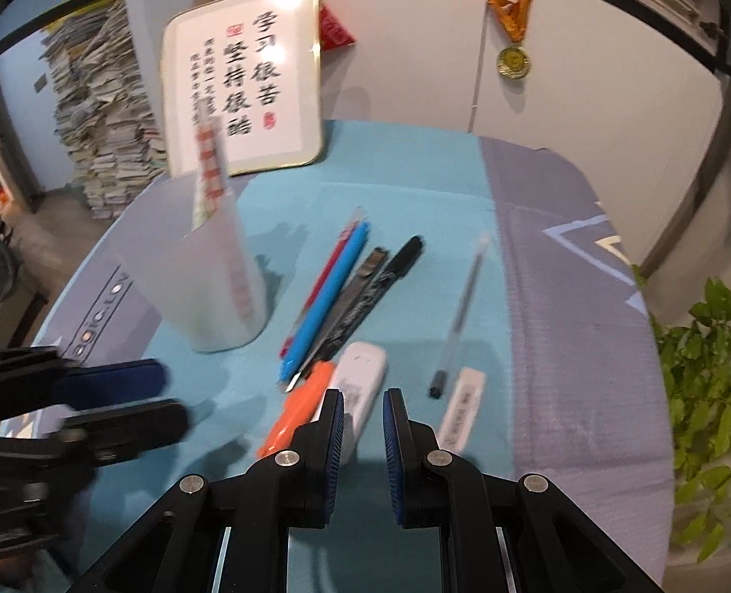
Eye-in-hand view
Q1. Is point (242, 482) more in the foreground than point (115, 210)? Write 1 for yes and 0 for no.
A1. 1

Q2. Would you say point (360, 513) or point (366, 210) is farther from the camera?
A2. Point (366, 210).

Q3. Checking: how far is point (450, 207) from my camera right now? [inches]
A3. 11.0 inches.

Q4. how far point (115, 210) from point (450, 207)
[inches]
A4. 61.1 inches.

